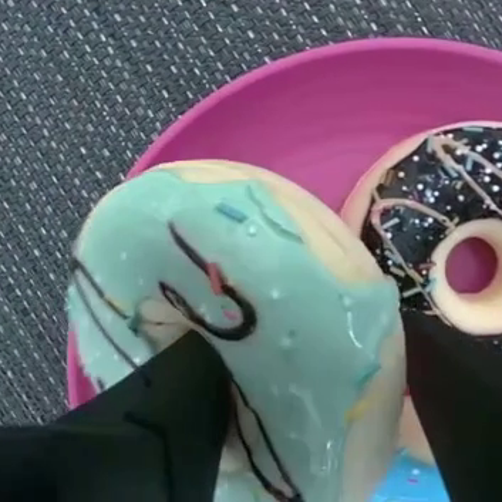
To swap the pale green donut at (243, 332) and the chocolate donut at (501, 269), which way should someone at the camera slide the chocolate donut at (501, 269), right or left? left
Sorting the image centre and the chocolate donut at (501, 269) by x ascending, which comes first, the centre or the object? the centre
